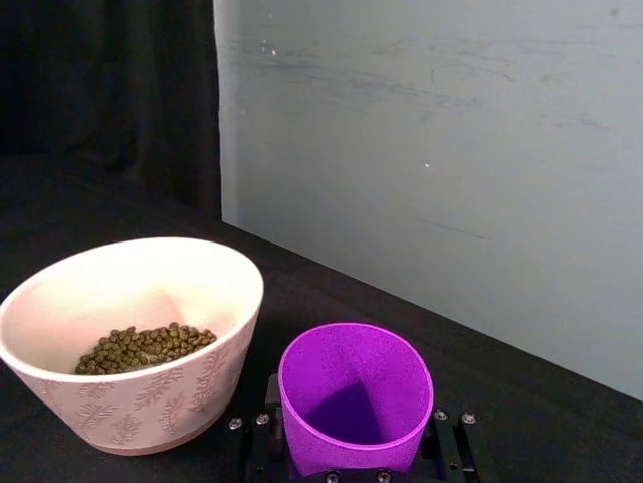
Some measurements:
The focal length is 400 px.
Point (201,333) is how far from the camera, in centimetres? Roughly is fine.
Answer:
Approximately 28 centimetres.
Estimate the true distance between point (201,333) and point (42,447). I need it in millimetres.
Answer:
Best guess: 106 millimetres.
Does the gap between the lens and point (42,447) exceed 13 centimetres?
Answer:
Yes
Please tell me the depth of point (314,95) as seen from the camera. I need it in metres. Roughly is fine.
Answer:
Roughly 0.69 metres.
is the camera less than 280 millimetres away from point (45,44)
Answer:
No
